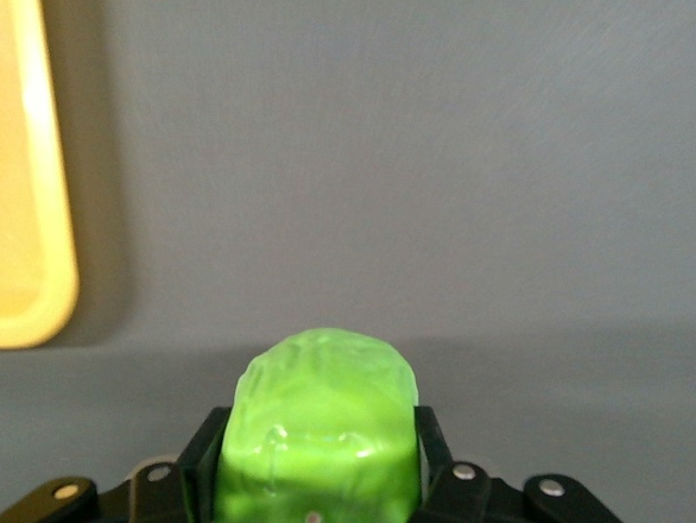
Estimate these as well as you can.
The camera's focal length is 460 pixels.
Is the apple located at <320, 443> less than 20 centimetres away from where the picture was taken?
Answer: yes
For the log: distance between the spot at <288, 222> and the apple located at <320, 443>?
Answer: Looks like 14.2 centimetres.
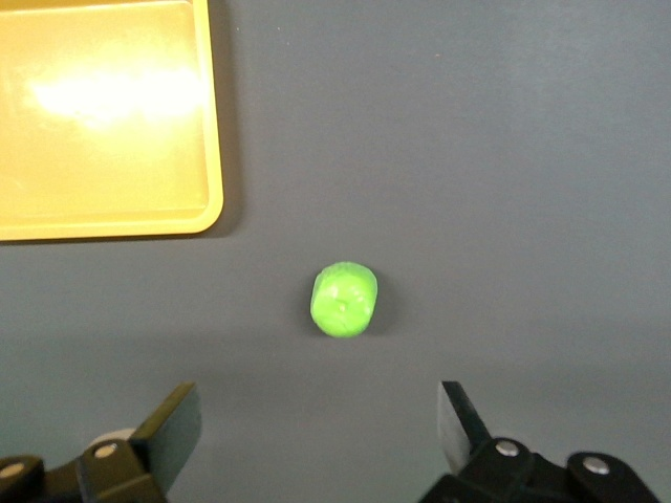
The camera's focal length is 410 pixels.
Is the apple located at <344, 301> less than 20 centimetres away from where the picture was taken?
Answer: no
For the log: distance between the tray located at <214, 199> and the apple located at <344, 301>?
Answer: Looks like 17.1 centimetres.
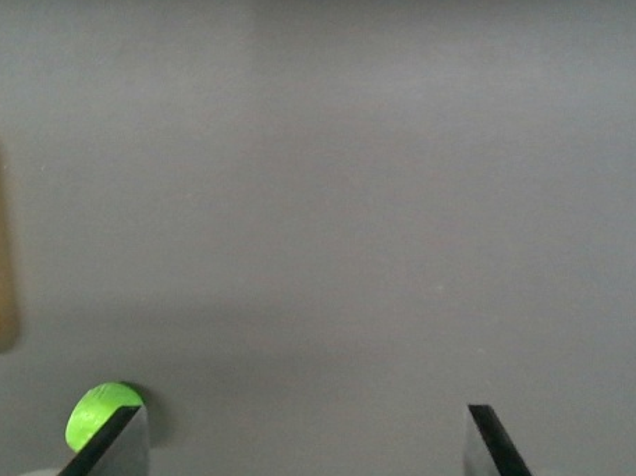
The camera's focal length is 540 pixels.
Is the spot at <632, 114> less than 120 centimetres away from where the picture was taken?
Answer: yes
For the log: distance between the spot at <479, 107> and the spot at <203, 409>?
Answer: Looks like 45.6 centimetres.
